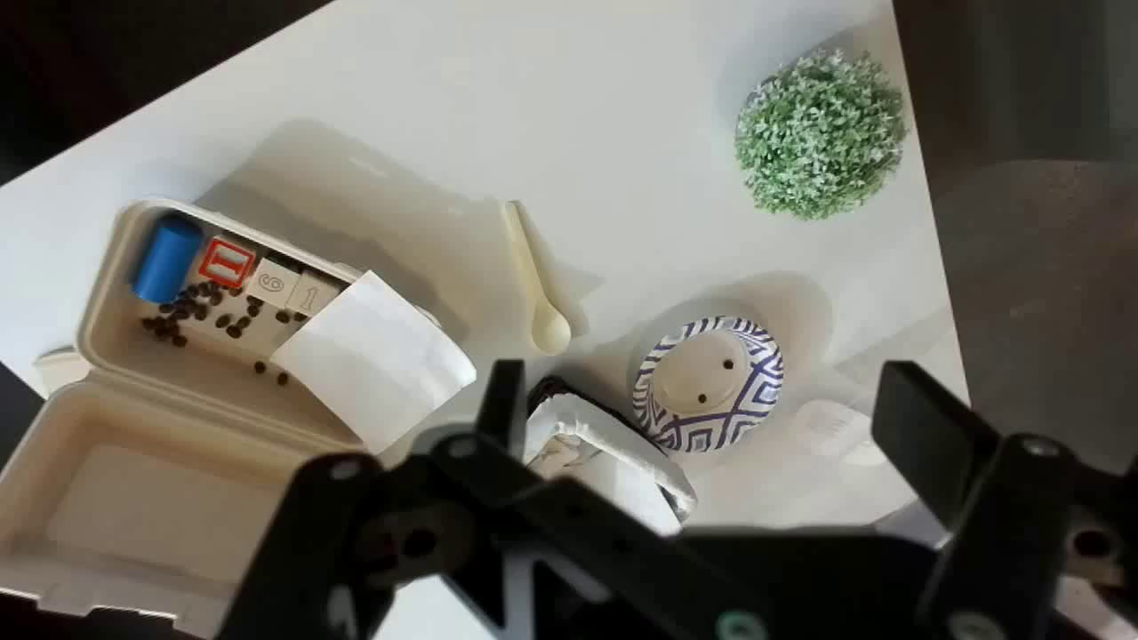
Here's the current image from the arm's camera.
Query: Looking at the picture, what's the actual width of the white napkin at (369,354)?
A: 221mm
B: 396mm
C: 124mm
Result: C
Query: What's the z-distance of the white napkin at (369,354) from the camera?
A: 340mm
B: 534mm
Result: B
